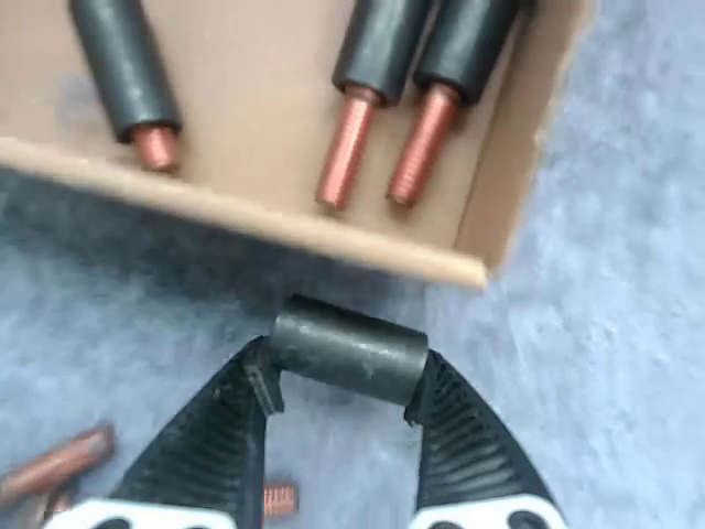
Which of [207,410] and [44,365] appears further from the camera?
[44,365]

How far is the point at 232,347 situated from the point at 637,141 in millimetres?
124

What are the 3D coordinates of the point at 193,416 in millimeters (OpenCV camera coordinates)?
(-33, 29, 95)

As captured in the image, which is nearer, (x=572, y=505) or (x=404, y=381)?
(x=404, y=381)

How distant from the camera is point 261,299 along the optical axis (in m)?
0.141

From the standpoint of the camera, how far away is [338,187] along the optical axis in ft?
0.414

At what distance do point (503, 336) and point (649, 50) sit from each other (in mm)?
85

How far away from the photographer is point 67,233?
5.58 inches

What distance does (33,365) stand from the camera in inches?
5.71

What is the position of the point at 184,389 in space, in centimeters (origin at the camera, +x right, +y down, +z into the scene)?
(-5.2, 3.6, 14.3)

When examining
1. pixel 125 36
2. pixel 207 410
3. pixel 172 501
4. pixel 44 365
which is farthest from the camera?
pixel 44 365

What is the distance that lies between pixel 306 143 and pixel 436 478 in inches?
3.57

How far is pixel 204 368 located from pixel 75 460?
0.139 feet

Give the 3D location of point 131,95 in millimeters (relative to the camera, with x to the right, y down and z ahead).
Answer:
(-56, -41, 119)

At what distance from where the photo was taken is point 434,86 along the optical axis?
122 mm

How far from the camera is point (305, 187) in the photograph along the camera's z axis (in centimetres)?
13.7

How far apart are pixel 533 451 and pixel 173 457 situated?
0.323 ft

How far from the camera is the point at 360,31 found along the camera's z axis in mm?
118

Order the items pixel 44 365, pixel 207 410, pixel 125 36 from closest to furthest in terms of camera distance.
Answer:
pixel 207 410 < pixel 125 36 < pixel 44 365

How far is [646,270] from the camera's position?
13.5cm

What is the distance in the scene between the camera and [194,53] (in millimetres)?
135

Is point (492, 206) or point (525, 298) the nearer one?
point (492, 206)

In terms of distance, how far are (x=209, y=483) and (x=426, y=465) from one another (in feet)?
0.121
